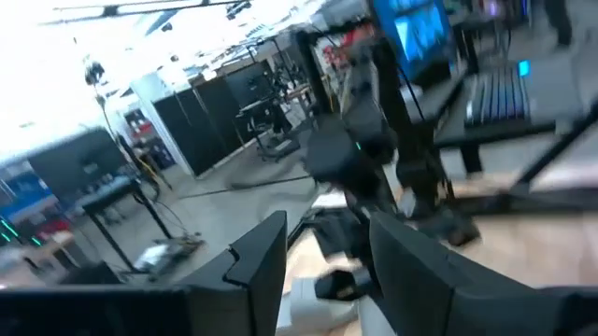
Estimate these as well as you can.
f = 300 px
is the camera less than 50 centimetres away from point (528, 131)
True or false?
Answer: false
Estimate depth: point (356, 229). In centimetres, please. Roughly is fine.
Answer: 29
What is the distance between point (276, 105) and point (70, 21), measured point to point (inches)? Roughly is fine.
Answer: 113
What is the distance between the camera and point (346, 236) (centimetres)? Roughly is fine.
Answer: 29
